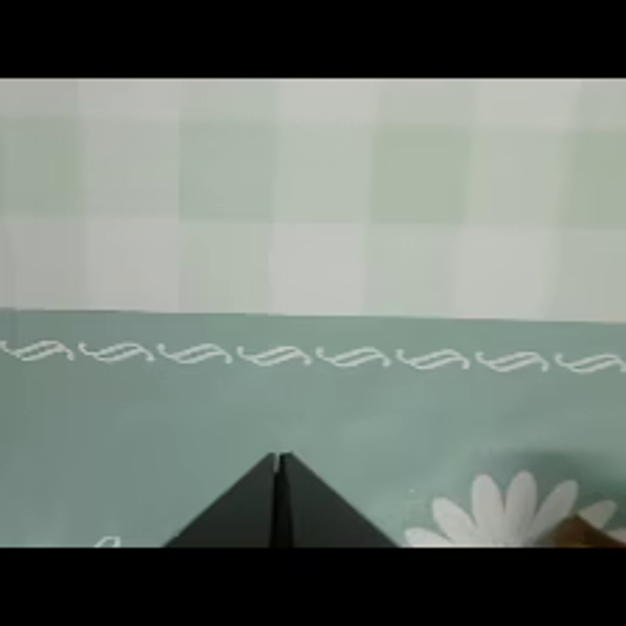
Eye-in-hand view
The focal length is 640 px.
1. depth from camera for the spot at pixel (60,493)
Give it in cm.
Roughly 31.4 centimetres from the viewpoint.
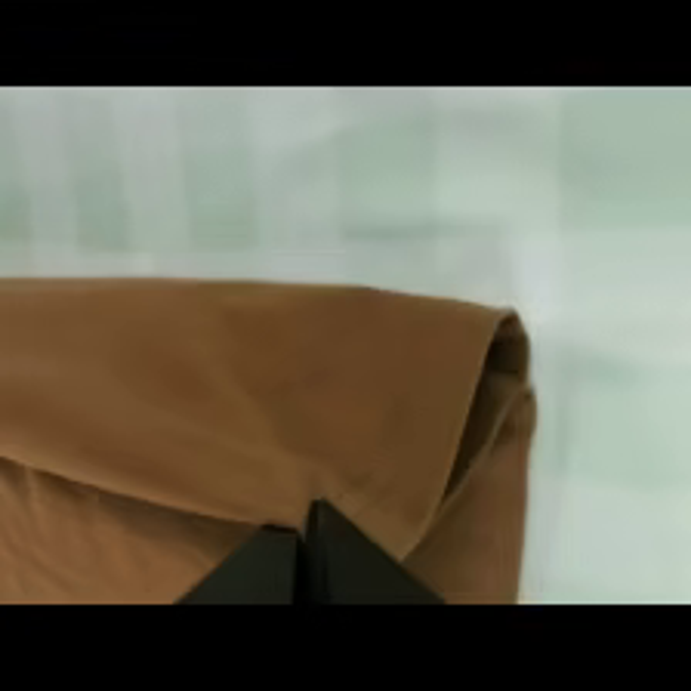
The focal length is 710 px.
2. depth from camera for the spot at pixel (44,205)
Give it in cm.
Roughly 37.8 centimetres from the viewpoint.
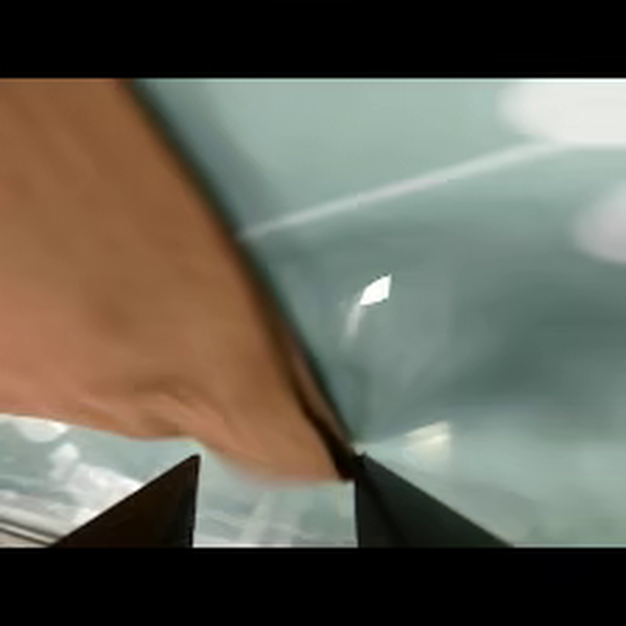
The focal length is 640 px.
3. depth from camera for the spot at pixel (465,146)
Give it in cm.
Roughly 10.8 centimetres from the viewpoint.
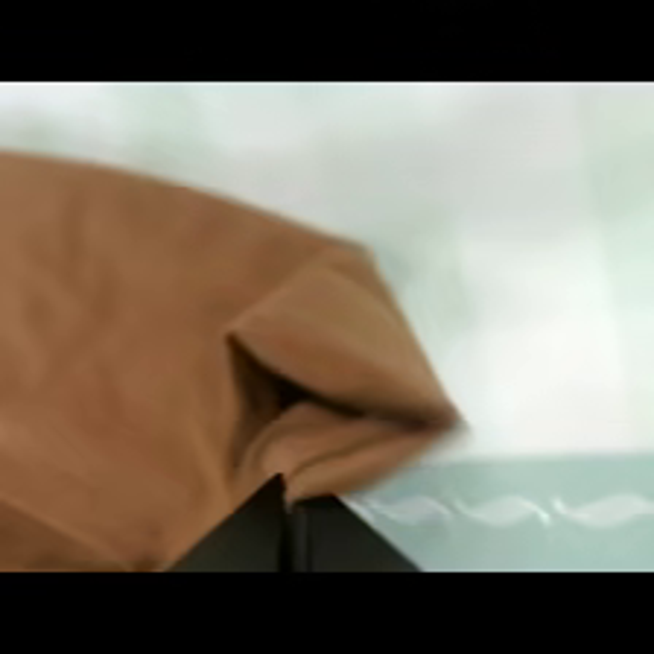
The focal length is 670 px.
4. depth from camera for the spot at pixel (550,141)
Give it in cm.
Roughly 18.8 centimetres from the viewpoint.
